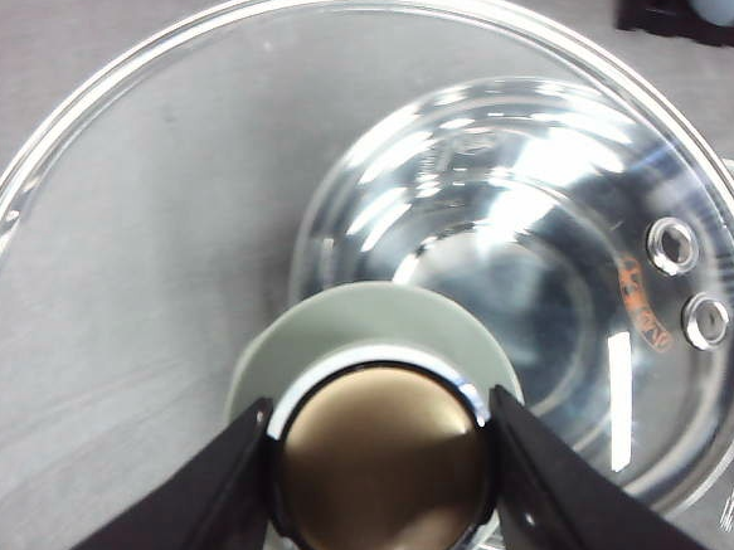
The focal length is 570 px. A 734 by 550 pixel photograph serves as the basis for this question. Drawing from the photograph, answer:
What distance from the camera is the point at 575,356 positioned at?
1.189 ft

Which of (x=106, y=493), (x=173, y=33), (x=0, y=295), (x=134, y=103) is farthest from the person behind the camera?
(x=134, y=103)

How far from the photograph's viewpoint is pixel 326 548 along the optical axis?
0.071 m

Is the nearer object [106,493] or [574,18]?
[106,493]

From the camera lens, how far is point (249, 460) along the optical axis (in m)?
0.081

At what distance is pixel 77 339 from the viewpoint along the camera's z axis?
1.370 feet

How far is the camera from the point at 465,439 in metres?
0.086

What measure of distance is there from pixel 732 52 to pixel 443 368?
0.534 m

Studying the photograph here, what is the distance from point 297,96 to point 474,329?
38.6 centimetres

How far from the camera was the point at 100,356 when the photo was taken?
415mm

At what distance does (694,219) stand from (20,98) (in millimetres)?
486

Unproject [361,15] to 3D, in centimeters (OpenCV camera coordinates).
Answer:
(-0.4, -21.8, 48.0)

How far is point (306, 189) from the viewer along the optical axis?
1.460ft

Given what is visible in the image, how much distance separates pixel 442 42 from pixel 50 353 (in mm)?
384

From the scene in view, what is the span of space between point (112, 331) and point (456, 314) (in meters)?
0.365

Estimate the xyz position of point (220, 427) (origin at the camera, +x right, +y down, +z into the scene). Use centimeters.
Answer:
(-10.1, 10.6, 40.5)

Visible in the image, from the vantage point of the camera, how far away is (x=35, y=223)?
0.437 m

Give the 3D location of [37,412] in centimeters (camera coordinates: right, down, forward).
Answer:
(-22.6, 9.4, 40.6)

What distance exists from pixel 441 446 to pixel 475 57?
44.6cm

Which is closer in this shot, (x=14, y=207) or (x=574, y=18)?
(x=14, y=207)

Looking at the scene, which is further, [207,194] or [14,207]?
[207,194]

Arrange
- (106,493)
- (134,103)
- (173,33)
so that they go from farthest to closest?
(134,103) → (106,493) → (173,33)

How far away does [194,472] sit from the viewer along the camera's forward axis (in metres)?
0.076
